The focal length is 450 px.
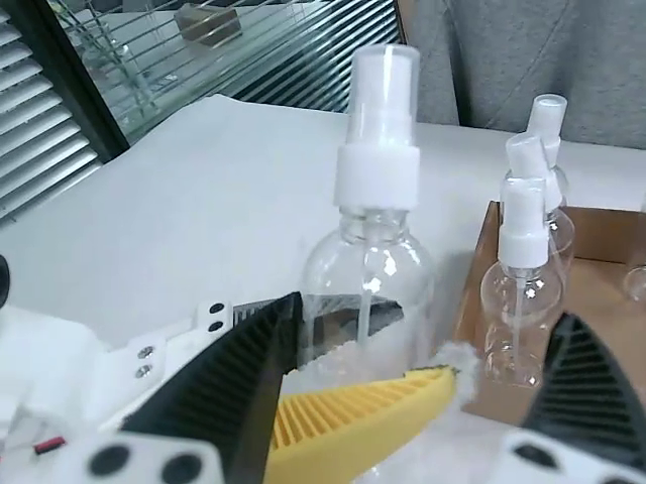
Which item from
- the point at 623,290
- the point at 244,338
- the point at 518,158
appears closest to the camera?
the point at 244,338

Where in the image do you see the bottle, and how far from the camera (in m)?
[373, 271], 0.113 m

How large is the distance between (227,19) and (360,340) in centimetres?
92.1

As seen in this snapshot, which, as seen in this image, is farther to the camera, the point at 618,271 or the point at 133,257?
the point at 133,257

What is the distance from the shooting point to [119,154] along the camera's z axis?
0.712 metres

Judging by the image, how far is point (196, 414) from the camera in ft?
0.285

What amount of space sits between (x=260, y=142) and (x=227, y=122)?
0.360 feet

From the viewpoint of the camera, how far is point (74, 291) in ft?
1.548

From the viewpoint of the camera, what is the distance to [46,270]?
1.671ft

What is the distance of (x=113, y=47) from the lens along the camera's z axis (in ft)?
2.428

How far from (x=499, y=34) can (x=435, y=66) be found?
0.079 m

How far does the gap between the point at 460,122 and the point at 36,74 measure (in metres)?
0.558

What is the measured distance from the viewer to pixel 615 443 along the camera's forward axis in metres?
0.076

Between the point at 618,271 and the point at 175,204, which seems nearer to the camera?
the point at 618,271

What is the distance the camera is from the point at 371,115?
0.107 meters

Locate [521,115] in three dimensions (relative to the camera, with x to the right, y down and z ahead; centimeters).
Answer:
(20.4, -13.7, 49.4)

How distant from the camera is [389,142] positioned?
0.106 metres

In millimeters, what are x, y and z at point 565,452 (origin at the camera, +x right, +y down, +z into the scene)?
(38, 34, 74)
